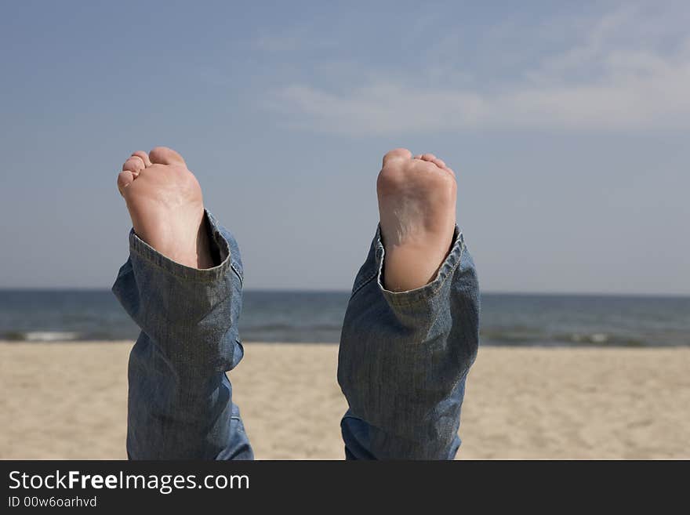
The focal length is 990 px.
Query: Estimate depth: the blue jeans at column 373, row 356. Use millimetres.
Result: Its depth is about 1167 mm.
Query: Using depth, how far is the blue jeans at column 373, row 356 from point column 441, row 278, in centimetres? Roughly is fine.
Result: Around 13 cm, point to point.
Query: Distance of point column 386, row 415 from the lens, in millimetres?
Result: Roughly 1201 mm.
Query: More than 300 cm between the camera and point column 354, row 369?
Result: Nope
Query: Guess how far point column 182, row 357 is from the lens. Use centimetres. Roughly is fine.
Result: That's 115 cm.
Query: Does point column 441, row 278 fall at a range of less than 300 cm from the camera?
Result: Yep
